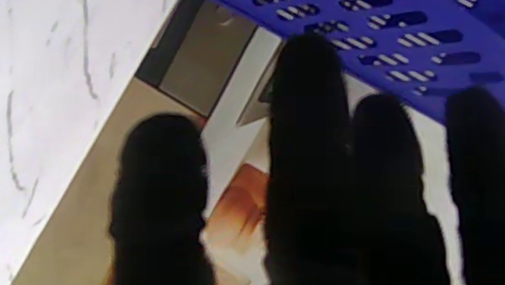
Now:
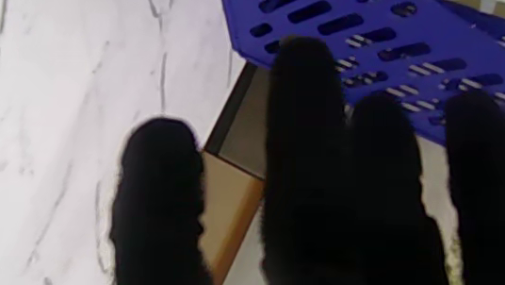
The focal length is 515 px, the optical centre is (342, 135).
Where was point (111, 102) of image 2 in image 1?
[24, 7]
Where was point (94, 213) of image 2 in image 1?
[6, 125]
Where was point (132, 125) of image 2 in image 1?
[50, 37]
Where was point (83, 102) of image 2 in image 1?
out of view
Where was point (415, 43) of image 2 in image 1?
out of view
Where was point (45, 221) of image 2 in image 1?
out of view
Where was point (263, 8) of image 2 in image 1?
out of view
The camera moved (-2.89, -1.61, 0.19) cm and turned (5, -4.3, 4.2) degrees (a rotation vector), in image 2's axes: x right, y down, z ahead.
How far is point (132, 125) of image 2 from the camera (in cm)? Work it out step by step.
In image 1: (50, 37)
Lens distortion: small
With the camera's turn undone = (50, 37) rotated by (-5, 4.3, -4.2) degrees = (97, 105)
Parallax in x = 97 - 132 = -35 px
Pixels from centre = 97 - 342 = -245 px
Depth = (focal length × move right - pixels from centre × move ahead) / parallax = (515 × (-2.89) - (-245) × 0.19) / (-35) = (-1488.35 - (-46.55)) / (-35) = -1441.8 / (-35) = 41.2 cm
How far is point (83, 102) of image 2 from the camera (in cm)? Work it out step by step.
In image 1: out of view, so can't triangulate
Estimated depth ≈ 33.1 cm
